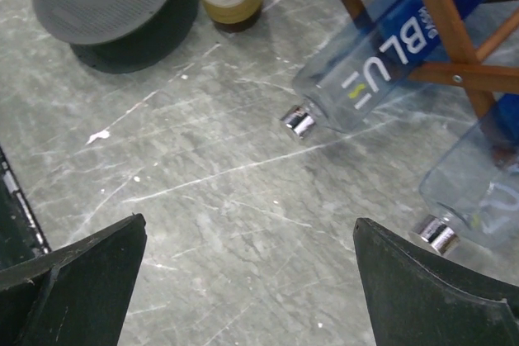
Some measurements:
[request] Sweeping a ruler's edge bottom-to-top across the picture, which object does it meet first, the silver cap at [433, 235] or the bottle at [232, 0]?
[reply] the silver cap
[request] In the camera view, does sliding the silver cap at [433, 235] away from the bottle at [232, 0] mean moving it right or left?
[reply] right
[request] Imagine wiping the image blank with a sideways stroke beginning at the right border. Does the rack at [482, 78] vanish ahead of the centre point?
[reply] yes
[request] If the two vertical halves of the frame changed places, would the silver cap at [433, 235] be found to the left of the centre line?
[reply] yes
